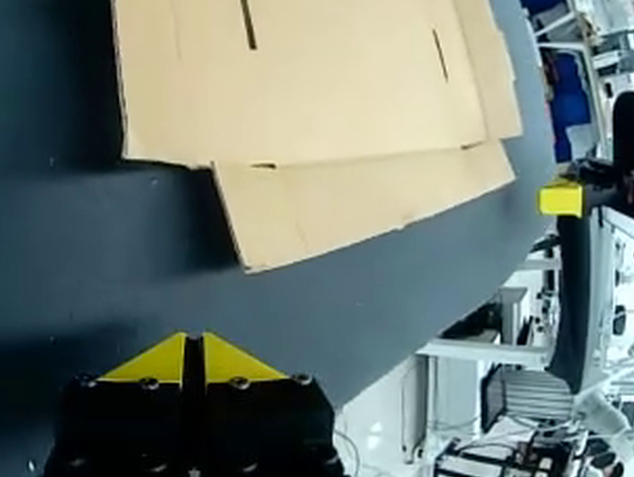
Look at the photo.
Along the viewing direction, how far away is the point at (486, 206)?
about 13.9 in

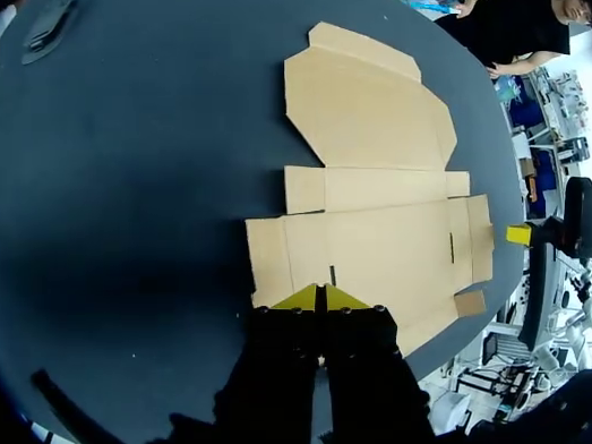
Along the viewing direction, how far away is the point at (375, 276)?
about 8.6 in

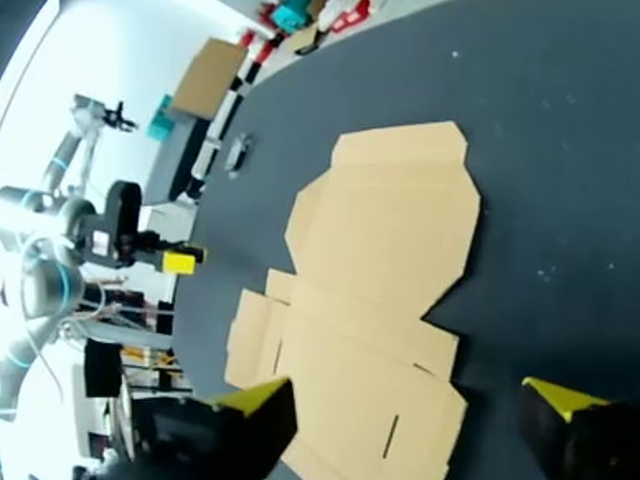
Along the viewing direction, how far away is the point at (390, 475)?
about 9.7 in

